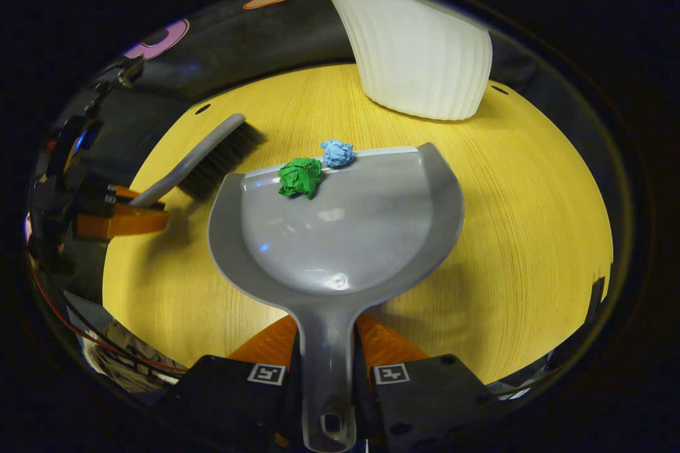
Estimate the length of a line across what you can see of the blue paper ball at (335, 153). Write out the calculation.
Real size: about 3.0 cm
Opposite edges: (322, 155), (354, 151)
Apparent size = sqrt((354 - 322)^2 + (155 - 151)^2) = 32 px
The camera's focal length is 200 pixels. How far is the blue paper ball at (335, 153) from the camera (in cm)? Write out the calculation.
Distance = focal length * real size / apparent size = 200 * 3.0 / 32 = 18.8 cm
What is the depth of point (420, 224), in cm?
15.0
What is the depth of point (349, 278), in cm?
14.8
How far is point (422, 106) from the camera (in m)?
0.18
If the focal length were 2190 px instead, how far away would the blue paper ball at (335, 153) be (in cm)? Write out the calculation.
Distance = focal length * real size / apparent size = 2190 * 3.0 / 32 = 205.3 cm
